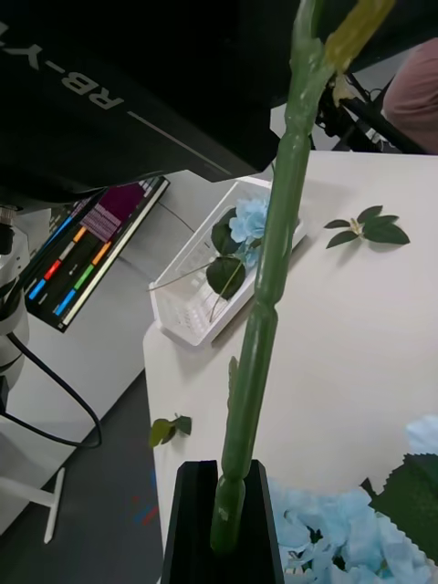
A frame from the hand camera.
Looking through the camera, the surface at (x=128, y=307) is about two hundred fifty-eight centimetres away.
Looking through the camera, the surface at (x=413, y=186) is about fifty-seven centimetres away.
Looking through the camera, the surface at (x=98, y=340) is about two hundred sixty-two centimetres away.
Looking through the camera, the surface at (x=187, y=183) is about two hundred thirty-five centimetres away.
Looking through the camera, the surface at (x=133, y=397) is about two hundred seventy-eight centimetres away.
